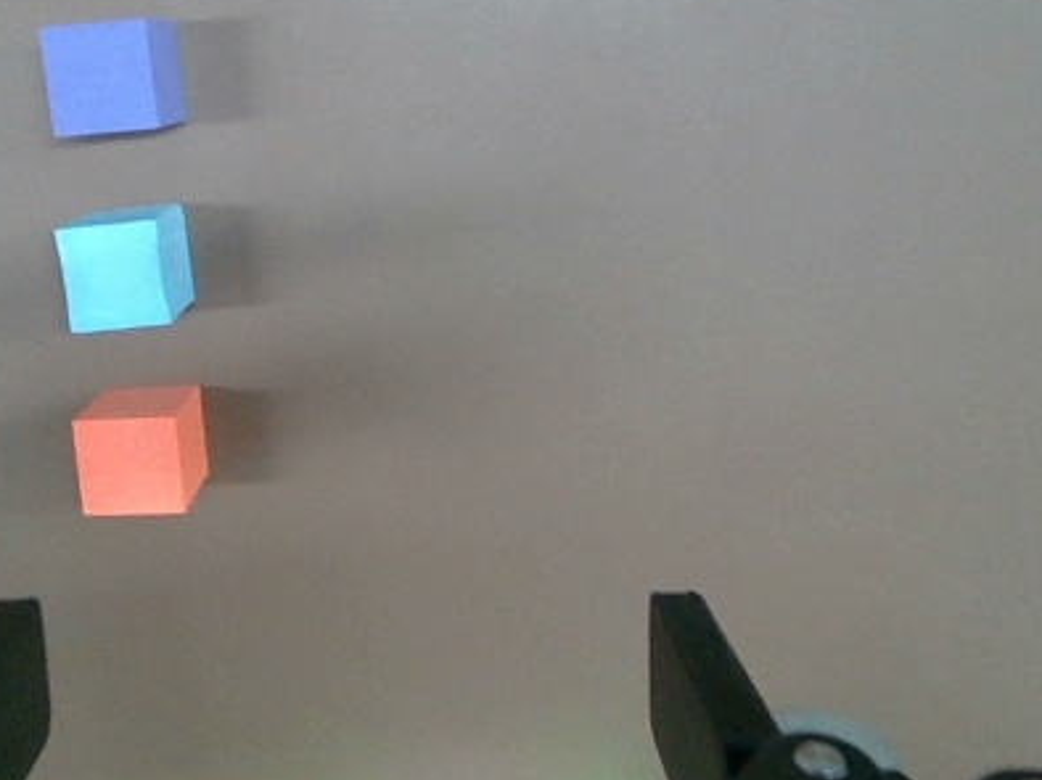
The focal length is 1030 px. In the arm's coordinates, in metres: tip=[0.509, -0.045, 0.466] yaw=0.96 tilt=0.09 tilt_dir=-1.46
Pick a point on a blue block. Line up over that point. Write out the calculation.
Blue block: pixel (125, 260)
Going straight down, the gripper lands at: (441, 204)
Gap right in the picture ≈ -0.174 m
Gap up in the picture ≈ -0.020 m
Picture right, in the arm's axes = (cos(yaw), sin(yaw)) = (cos(0.96), sin(0.96)) = (0.574, 0.819)
Picture up, in the arm's axes = (-sin(yaw), cos(yaw)) = (-0.819, 0.574)
Move = gap right · picture right + gap up · picture up = -0.174 · (0.574, 0.819) + (-0.020) · (-0.819, 0.574) = (-0.083, -0.154) m
New position = tip + move = (0.509, -0.045) + (-0.083, -0.154) = (0.426, -0.199) m
Length of the move = √((-0.083)² + (-0.154)²) = 0.175 m
Lined up before the move (within 0.02 m)? 0.175 ≥ 0.02, so no
